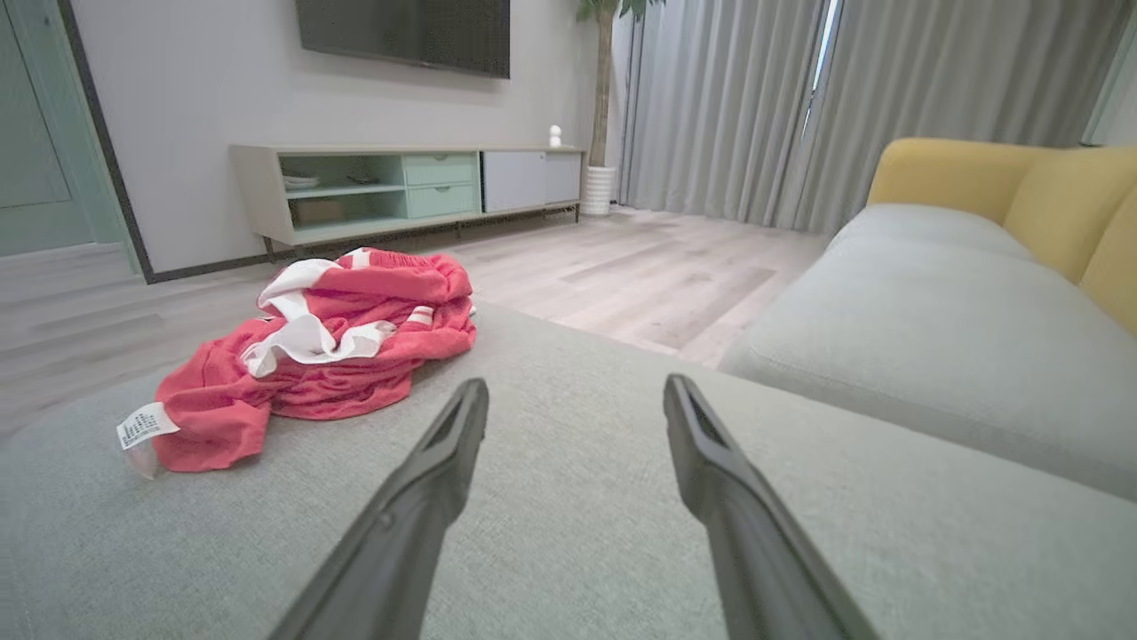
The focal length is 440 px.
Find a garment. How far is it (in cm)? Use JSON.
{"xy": [369, 312], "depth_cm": 39.4}
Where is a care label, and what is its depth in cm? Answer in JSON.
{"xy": [147, 423], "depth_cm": 27.4}
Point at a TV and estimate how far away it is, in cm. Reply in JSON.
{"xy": [448, 34], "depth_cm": 223.9}
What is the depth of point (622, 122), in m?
3.85
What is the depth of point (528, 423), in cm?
32.7
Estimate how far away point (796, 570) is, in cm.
6.0
